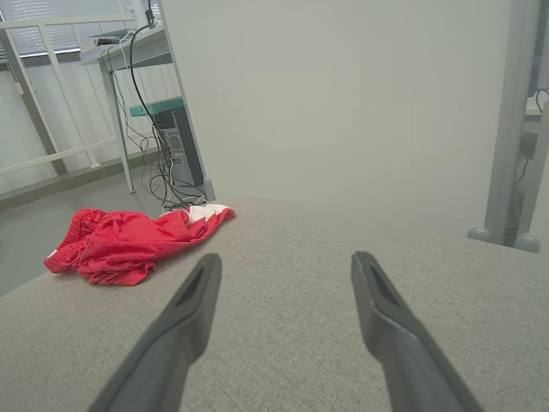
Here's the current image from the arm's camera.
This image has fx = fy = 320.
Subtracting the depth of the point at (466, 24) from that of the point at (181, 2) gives 468mm.
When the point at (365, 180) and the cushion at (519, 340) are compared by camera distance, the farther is the point at (365, 180).
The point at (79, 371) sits 257mm from the camera.
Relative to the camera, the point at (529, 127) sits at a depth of 506mm.
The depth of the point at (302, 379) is 202mm.
